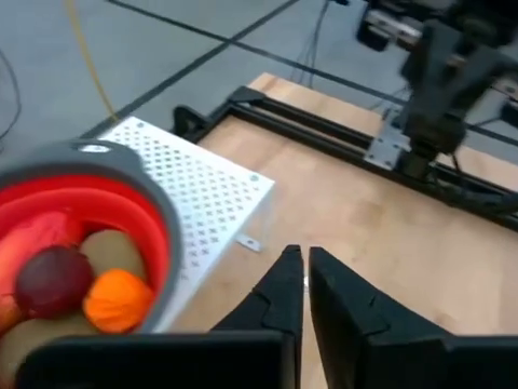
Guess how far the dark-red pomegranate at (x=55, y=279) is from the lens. Close to 22.3 cm.
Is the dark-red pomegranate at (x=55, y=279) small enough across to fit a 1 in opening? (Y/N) N
